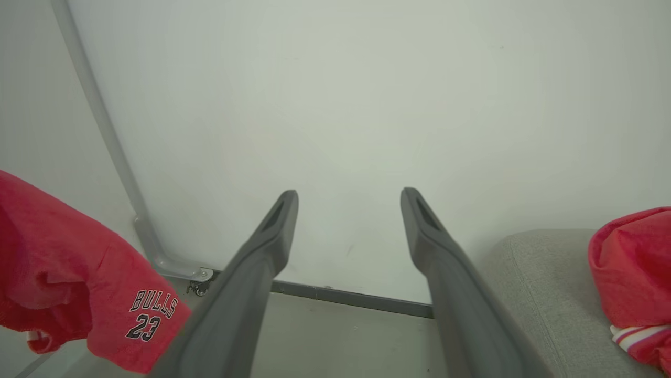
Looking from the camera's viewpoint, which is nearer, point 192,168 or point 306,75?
point 306,75

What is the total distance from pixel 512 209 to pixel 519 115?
169 mm

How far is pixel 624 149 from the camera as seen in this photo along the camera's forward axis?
0.380 meters

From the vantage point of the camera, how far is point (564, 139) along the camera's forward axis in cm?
40.0

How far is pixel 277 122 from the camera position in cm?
52.1

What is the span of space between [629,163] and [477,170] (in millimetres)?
221

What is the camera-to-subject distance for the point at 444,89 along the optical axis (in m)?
0.417

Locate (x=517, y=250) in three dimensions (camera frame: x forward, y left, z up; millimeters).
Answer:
(386, -272, -96)

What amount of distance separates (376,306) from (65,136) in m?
0.822

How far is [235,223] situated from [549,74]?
0.698 metres

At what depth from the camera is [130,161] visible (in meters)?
0.676

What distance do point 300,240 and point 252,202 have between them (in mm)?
149

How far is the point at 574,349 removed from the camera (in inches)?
9.53

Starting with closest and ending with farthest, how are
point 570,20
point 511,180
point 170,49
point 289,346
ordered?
point 570,20
point 511,180
point 170,49
point 289,346

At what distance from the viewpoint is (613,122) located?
1.215 feet

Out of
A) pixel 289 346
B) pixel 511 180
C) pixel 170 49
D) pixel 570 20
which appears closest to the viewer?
pixel 570 20

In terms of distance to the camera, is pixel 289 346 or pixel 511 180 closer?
pixel 511 180

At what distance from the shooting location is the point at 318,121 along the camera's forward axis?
1.630 feet

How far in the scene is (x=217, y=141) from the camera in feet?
1.901

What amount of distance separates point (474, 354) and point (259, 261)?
5.8cm

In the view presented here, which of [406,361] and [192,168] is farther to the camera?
[192,168]

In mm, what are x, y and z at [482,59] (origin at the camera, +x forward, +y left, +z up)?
(385, -220, 191)

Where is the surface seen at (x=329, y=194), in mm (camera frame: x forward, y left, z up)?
(562, 12, -17)
